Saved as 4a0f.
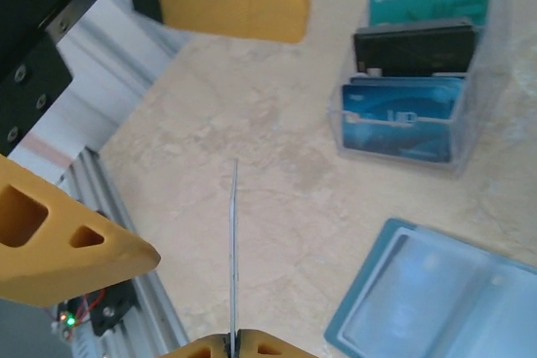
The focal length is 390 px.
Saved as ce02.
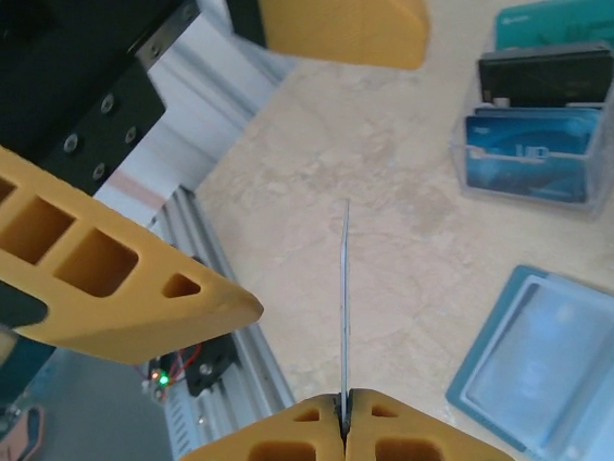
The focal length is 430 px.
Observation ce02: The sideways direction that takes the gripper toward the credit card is right.
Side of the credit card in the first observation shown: right.
